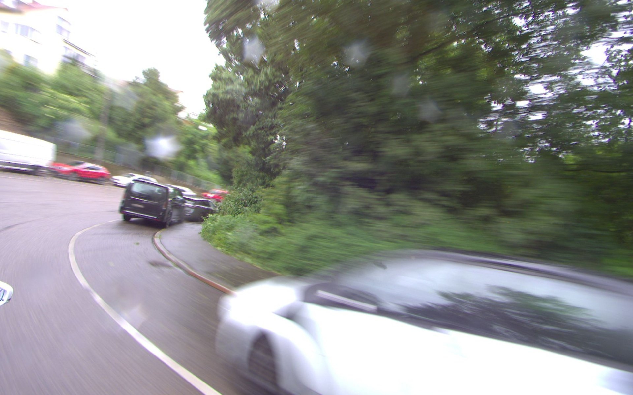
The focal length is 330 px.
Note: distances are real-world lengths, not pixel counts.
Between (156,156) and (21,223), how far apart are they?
30020 mm

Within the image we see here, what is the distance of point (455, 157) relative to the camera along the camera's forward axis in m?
7.96

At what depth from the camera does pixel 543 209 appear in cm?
608

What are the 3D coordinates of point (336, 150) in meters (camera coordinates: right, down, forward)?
(0.47, -1.37, 8.25)

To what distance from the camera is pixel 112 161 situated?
35125 mm

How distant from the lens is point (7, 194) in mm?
13864

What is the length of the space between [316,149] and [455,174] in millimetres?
3230

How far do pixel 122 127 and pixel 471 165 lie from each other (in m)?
37.1

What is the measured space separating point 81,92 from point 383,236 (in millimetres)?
38109

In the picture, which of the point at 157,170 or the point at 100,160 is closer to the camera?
the point at 100,160

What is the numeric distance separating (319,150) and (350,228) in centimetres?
227

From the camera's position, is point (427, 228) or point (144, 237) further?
point (144, 237)

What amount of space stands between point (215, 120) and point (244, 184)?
3.60 meters

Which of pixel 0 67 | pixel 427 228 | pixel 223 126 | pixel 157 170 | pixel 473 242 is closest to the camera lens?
pixel 473 242

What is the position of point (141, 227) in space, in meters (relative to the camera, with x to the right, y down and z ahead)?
(-7.31, 0.86, 13.48)

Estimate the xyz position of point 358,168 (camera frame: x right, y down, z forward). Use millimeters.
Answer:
(905, -812, 7246)

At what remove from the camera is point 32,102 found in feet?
102

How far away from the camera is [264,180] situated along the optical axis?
17030mm

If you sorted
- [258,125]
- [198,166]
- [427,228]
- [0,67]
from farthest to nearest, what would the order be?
[198,166]
[0,67]
[258,125]
[427,228]

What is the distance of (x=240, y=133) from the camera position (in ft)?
63.3

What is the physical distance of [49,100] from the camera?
2829cm

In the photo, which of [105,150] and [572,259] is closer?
[572,259]

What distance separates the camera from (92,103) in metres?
33.1
